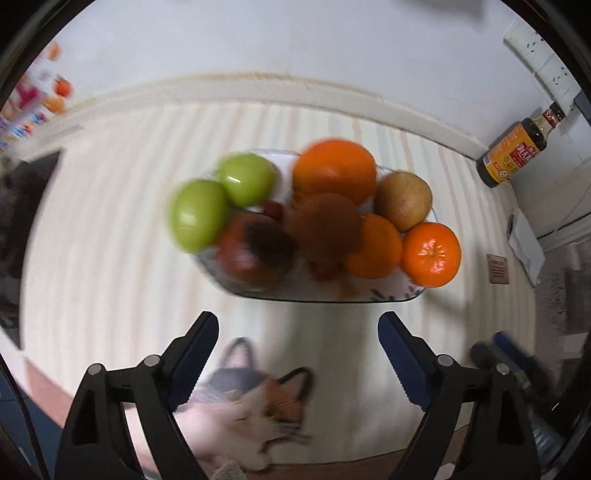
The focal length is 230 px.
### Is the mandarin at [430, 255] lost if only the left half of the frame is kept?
yes

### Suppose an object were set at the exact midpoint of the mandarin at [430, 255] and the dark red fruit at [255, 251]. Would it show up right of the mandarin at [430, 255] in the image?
no

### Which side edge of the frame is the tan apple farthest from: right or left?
left

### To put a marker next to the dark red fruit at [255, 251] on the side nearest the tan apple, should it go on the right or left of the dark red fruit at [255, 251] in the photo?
right

